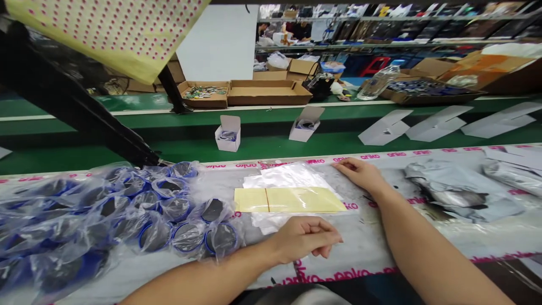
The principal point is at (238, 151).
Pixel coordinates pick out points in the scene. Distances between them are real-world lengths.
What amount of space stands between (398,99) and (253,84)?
782 millimetres

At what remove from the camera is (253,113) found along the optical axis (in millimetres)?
651

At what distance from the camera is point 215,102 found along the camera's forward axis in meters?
0.653

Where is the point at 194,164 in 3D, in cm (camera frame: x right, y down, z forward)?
(-11.7, 4.8, 35.5)

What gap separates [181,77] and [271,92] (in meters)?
1.402

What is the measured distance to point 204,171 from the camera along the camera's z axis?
1.265 ft

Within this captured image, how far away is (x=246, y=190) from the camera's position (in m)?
0.346

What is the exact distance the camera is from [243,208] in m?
0.318

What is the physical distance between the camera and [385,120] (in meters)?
0.439

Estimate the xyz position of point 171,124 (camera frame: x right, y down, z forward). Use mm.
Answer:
(-347, -183, 684)

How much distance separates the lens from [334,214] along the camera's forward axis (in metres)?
0.314

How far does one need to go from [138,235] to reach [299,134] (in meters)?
0.541

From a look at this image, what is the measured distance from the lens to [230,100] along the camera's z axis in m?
0.670

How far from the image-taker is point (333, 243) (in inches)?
8.21

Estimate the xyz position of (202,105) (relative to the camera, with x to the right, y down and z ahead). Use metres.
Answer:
(-0.181, -0.296, 0.656)

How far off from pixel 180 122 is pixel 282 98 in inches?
21.21

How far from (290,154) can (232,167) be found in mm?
358
